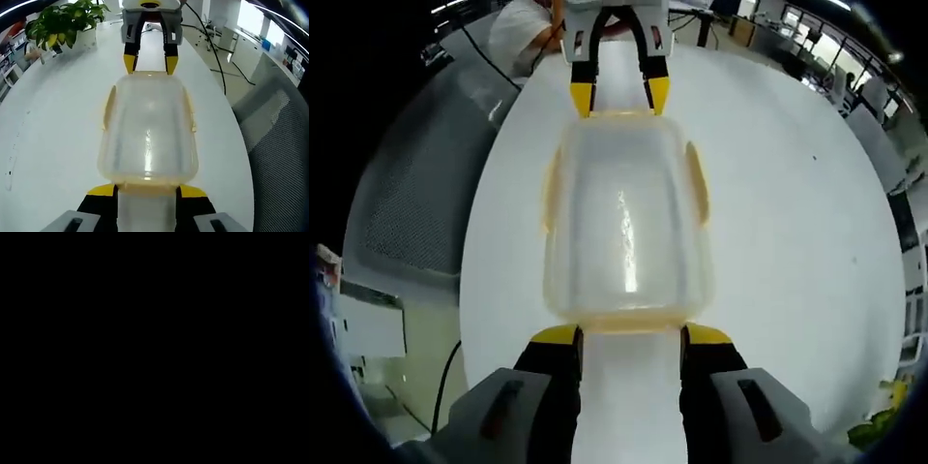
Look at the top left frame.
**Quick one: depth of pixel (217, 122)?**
23.8 centimeters

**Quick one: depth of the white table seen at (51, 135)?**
20.6 centimeters

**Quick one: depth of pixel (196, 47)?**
275.7 centimeters

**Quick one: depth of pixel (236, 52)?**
237.6 centimeters

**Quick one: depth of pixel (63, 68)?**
39.7 centimeters

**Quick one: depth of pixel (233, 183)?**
16.0 centimeters

